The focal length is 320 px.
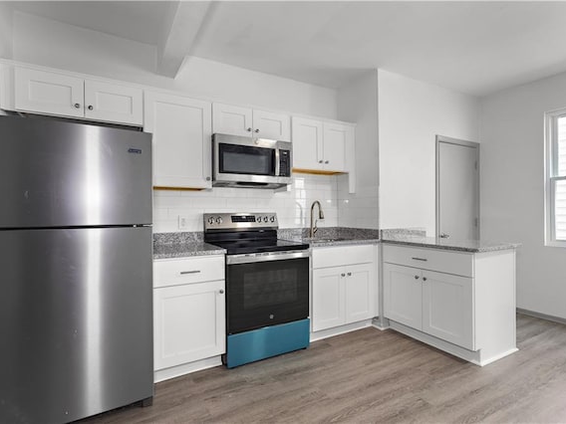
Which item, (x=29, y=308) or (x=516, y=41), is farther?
(x=516, y=41)

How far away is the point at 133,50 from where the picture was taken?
8.82ft

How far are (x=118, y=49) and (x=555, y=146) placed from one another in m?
4.53

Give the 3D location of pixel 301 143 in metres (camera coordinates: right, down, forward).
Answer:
(0.18, -0.68, 3.15)

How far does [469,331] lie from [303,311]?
1269mm

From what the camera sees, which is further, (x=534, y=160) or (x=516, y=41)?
(x=534, y=160)

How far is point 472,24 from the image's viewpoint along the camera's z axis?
2565mm

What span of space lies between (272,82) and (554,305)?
3.85m

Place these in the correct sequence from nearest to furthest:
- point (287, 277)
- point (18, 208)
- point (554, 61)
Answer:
1. point (18, 208)
2. point (287, 277)
3. point (554, 61)

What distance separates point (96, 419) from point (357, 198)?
2.92 meters

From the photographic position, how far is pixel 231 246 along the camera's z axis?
255 centimetres

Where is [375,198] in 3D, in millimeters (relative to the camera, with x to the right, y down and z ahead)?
(950, -140, 3322)

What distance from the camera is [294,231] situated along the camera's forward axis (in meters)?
3.44

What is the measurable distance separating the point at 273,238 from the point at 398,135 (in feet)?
5.70

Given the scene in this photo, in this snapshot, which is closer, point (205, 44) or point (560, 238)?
point (205, 44)

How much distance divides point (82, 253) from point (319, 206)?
233 centimetres

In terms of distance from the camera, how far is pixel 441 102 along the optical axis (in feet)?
12.7

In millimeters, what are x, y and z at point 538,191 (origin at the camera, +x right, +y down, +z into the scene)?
(2842, -228, 3655)

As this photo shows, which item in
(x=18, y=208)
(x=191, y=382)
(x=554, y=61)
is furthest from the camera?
(x=554, y=61)

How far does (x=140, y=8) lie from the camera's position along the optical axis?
226 centimetres

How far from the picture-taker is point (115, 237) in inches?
69.8

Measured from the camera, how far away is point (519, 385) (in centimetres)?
220

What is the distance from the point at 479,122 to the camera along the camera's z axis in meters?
4.23
